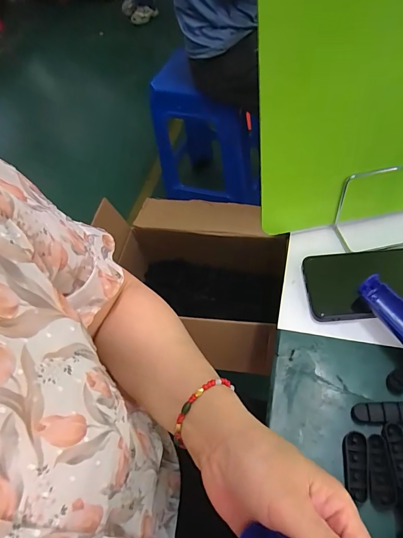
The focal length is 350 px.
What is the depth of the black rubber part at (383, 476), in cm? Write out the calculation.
Edges: (377, 434), (383, 509)
Real size: about 5.8 cm
Size in pixels = sqrt((383 - 377)^2 + (509 - 434)^2) = 75 px
Depth = focal length * real size / size in pixels = 350 * 5.8 / 75 = 27.1 cm
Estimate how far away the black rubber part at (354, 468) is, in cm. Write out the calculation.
Edges: (355, 431), (357, 504)
Real size: about 5.7 cm
Size in pixels = sqrt((357 - 355)^2 + (504 - 431)^2) = 73 px
Depth = focal length * real size / size in pixels = 350 * 5.7 / 73 = 27.3 cm
